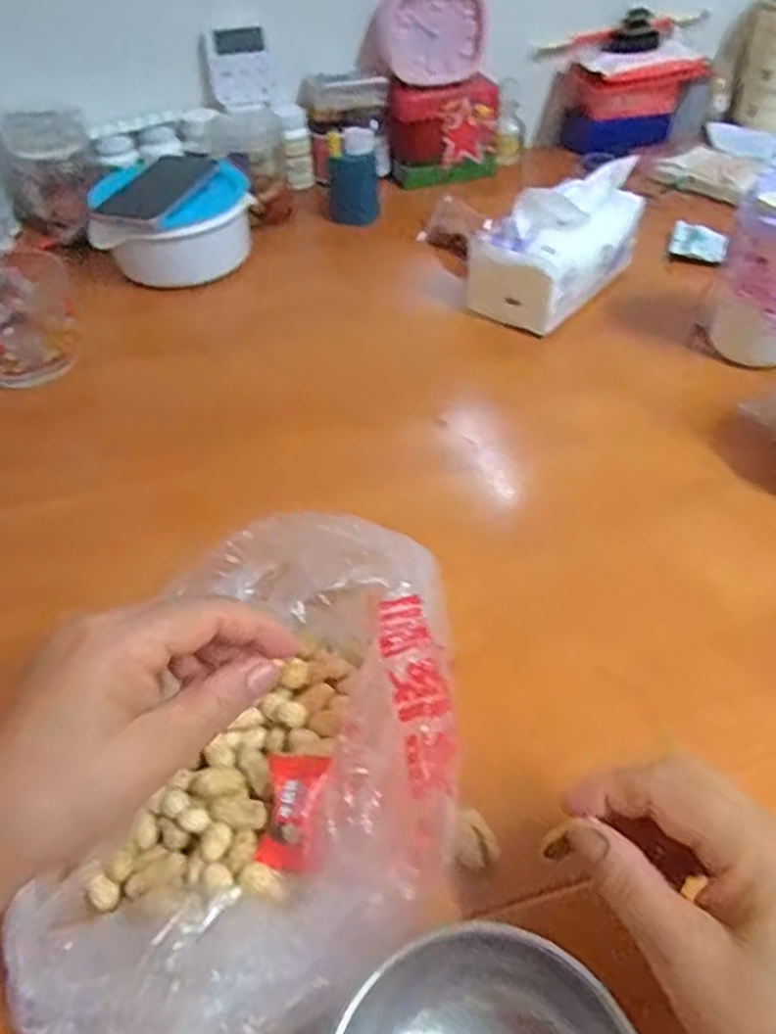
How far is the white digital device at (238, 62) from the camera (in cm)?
82.2
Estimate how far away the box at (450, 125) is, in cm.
88.7
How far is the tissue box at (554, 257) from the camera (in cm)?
67.7
